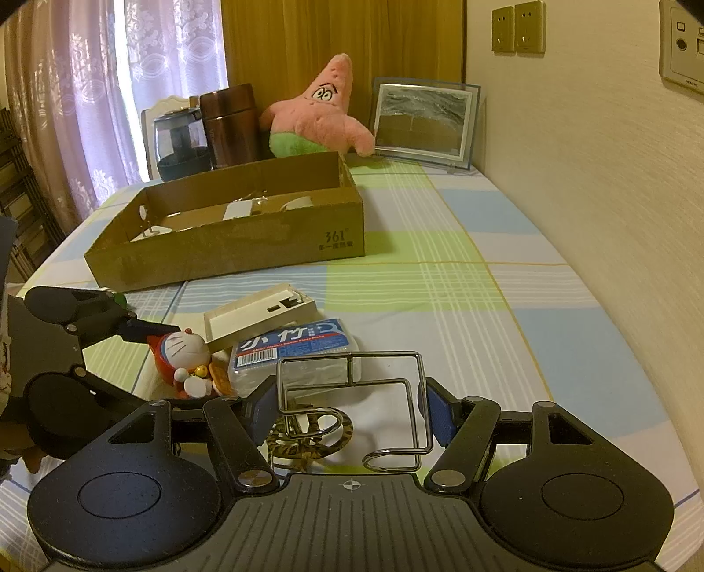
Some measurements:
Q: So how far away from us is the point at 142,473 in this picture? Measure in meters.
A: about 0.051 m
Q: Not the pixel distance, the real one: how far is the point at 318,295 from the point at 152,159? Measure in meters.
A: about 1.391 m
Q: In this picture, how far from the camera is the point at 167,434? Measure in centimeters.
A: about 6.6 cm
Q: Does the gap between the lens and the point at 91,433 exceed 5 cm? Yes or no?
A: yes
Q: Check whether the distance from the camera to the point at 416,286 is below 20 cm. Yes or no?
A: no
